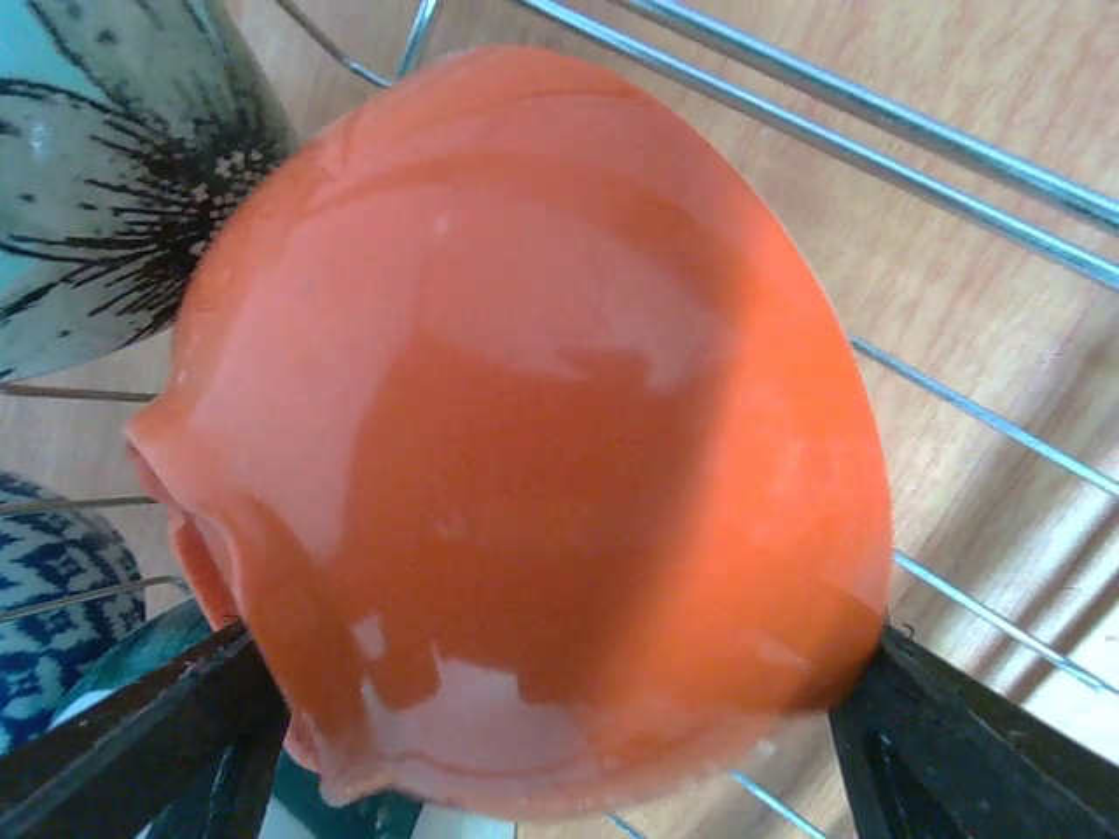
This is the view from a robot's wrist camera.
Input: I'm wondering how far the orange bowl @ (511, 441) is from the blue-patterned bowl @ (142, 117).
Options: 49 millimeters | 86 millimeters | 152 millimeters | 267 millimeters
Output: 86 millimeters
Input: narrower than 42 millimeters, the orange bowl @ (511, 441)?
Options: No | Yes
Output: No
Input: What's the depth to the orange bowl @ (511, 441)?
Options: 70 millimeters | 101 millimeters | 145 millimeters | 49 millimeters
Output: 70 millimeters
